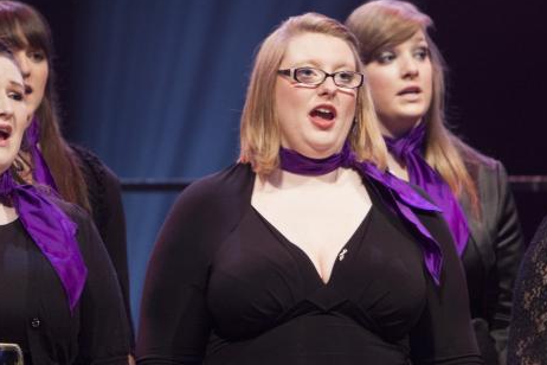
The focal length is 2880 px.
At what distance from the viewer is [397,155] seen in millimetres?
7743

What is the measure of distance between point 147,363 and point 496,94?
4.35 meters

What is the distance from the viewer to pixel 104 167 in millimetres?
7664

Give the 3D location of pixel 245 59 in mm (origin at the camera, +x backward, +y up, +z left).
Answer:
(-10519, 448, 102)

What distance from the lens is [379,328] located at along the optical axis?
6.32 meters

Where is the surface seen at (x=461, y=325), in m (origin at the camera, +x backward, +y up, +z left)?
(-6.52, -0.32, -0.43)

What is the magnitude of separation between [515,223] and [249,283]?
1.80m

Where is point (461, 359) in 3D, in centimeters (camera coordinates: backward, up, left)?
(-647, -40, -42)

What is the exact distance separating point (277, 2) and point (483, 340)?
338 centimetres

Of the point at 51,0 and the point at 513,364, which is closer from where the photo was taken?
the point at 513,364

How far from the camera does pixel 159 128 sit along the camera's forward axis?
1050 centimetres

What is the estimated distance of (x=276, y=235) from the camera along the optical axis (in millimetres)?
6382

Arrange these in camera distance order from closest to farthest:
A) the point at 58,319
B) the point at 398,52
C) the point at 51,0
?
the point at 58,319 < the point at 398,52 < the point at 51,0

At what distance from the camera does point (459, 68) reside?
10551mm

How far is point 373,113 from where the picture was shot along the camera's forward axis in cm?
683

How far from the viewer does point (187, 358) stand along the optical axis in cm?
645

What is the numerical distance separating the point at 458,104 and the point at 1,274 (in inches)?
196

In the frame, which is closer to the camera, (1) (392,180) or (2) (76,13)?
(1) (392,180)

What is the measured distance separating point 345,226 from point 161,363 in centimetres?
51

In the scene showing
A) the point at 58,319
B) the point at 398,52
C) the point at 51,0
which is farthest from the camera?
the point at 51,0

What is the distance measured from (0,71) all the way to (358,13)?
2029 mm

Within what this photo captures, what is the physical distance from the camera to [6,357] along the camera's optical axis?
18.6 ft

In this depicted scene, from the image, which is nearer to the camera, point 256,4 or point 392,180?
point 392,180
